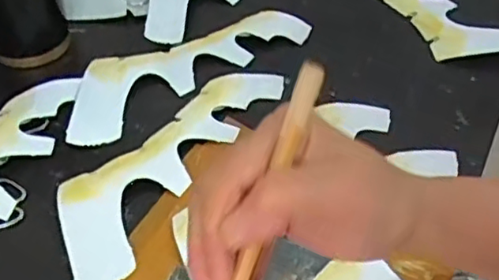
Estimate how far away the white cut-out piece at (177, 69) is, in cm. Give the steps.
Opposite edges: (66, 143), (301, 19)
True size ≈ 22.9 cm
Size in pixels = sqrt((301 - 66)^2 + (143 - 19)^2) = 266 px
Focal length ≈ 620 px
Depth = focal length * true size / size in pixels = 620 * 22.9 / 266 = 53.4 cm
